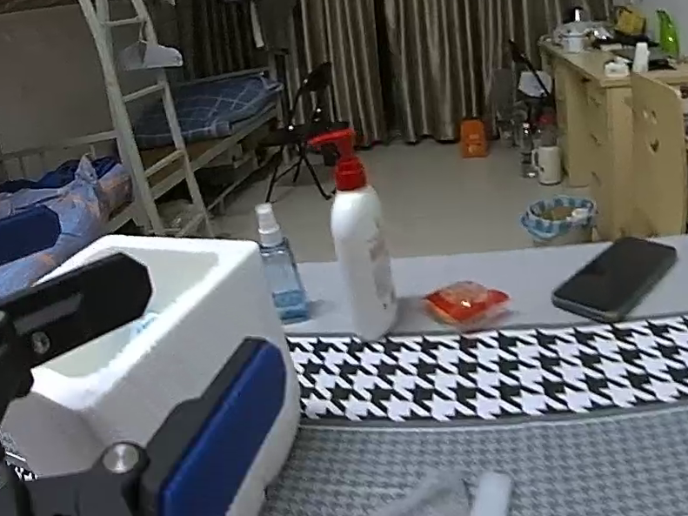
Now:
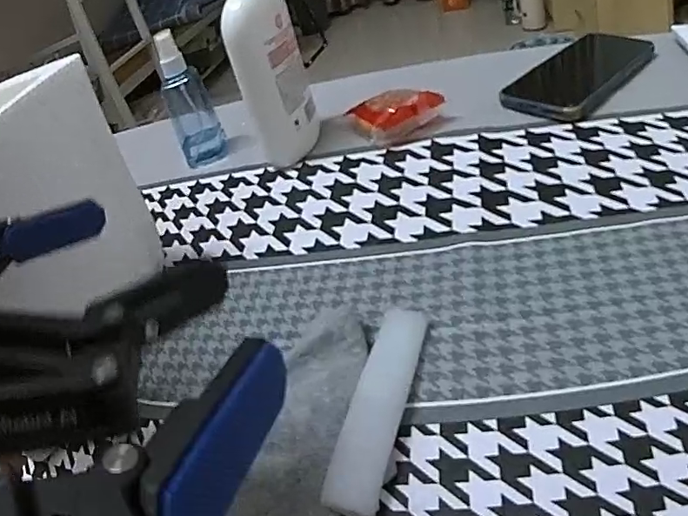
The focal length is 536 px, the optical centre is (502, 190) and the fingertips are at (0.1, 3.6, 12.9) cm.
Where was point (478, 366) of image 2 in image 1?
[551, 513]
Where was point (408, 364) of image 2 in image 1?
[501, 512]
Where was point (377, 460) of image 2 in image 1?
out of view
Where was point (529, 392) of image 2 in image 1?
out of view
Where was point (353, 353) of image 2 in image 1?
[459, 502]
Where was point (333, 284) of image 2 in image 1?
[431, 447]
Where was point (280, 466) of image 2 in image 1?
out of view
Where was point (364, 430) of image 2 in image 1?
out of view
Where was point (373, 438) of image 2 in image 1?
out of view
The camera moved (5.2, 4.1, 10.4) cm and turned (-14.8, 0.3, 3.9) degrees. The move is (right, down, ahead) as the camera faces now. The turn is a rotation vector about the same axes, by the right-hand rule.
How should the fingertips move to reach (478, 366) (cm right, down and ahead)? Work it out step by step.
Same point in image 1: (551, 513)
Lens distortion: too large to triangulate
Estimated depth ≈ 23.3 cm
Right of the camera ≈ -1.1 cm
Down from the camera ≈ 8.0 cm
From the fingertips = (right, down, depth) - fingertips = (-1.1, 8.0, 23.3) - (0.1, 3.6, 12.9) = (-1.2, 4.4, 10.4) cm
Would the fingertips close on that exact spot? no
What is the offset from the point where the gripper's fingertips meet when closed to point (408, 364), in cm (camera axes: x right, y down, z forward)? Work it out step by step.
Same point in image 1: (501, 512)
Lens distortion: too large to triangulate
Estimated depth ≈ 22.8 cm
Right of the camera ≈ -4.2 cm
Down from the camera ≈ 7.7 cm
From the fingertips = (right, down, depth) - fingertips = (-4.2, 7.7, 22.8) - (0.1, 3.6, 12.9) = (-4.3, 4.1, 9.9) cm
Would the fingertips close on that exact spot? no
